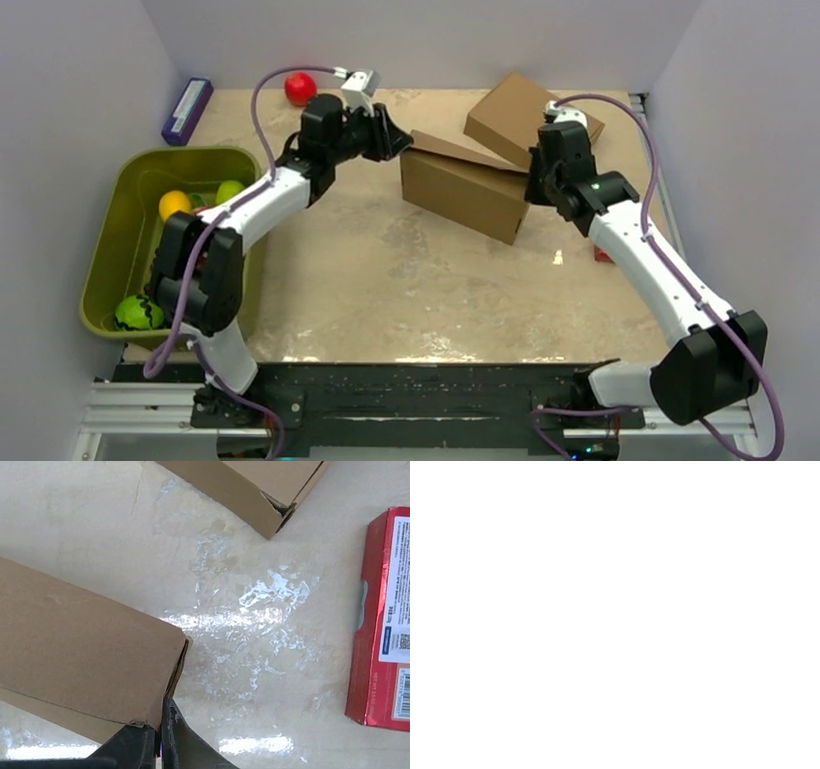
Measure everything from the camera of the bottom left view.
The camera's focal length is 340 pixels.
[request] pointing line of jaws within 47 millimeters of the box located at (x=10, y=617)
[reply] No.
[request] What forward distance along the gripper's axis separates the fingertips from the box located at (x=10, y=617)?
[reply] Roughly 0.02 meters.
